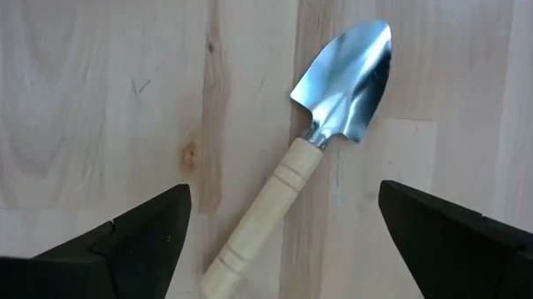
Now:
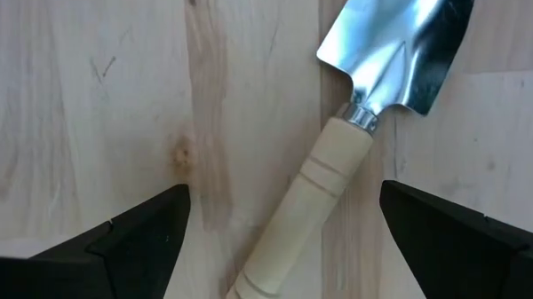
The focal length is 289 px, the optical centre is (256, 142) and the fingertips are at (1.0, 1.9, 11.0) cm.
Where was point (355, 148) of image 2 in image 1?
[311, 159]
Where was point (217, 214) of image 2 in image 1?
[209, 201]
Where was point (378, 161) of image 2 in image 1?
[326, 171]
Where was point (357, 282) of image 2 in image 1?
[307, 260]
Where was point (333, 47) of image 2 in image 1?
[301, 91]
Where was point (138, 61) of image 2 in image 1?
[166, 85]
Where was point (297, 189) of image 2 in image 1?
[270, 185]
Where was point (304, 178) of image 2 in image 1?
[276, 177]
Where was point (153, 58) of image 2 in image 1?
[177, 84]
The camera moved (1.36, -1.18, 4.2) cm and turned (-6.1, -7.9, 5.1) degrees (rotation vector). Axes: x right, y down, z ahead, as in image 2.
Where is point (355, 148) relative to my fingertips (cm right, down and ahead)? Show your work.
Same point in image 1: (311, 159)
Lens distortion: small
Corrected for the turn = (311, 159) rotated by (6.1, 7.9, -5.1) degrees = (354, 121)
Parallax in y = 121 − 148 = -27 px
Pixels from centre = 121 − 142 = -21 px
Depth = (focal length × move down − pixels from centre × move ahead) ÷ parallax = (289 × (-1.18) − (-21) × 4.2) ÷ (-27) = (-341.02 − (-88.2)) ÷ (-27) = -252.82 ÷ (-27) = 9.4 cm
Right of the camera = (x − centre x) × depth ÷ focal length = (355 − 256) × 9.4 ÷ 289 = 3.2 cm
Down from the camera = (y − centre y) × depth ÷ focal length = (148 − 142) × 9.4 ÷ 289 = 0.2 cm
From the fingertips = (right, down, depth) − fingertips = (3.2, 0.2, 9.4) − (1.0, 1.9, 11.0) = (2.2, -1.7, -1.6) cm
Between the fingers? no
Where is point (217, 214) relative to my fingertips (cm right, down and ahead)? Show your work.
Same point in image 1: (209, 201)
Lens distortion: small
Corrected for the turn = (209, 201) rotated by (6.1, 7.9, -5.1) degrees = (254, 171)
Parallax in y = 171 − 214 = -43 px
Pixels from centre = 171 − 142 = 29 px
Depth = (focal length × move down − pixels from centre × move ahead) ÷ parallax = (289 × (-1.18) − 29 × 4.2) ÷ (-43) = (-341.02 − 121.8) ÷ (-43) = -462.82 ÷ (-43) = 10.8 cm
Right of the camera = (x − centre x) × depth ÷ focal length = (217 − 256) × 10.8 ÷ 289 = -1.5 cm
Down from the camera = (y − centre y) × depth ÷ focal length = (214 − 142) × 10.8 ÷ 289 = 2.7 cm
From the fingertips = (right, down, depth) − fingertips = (-1.5, 2.7, 10.8) − (1.0, 1.9, 11.0) = (-2.5, 0.8, -0.2) cm
Between the fingers? maybe
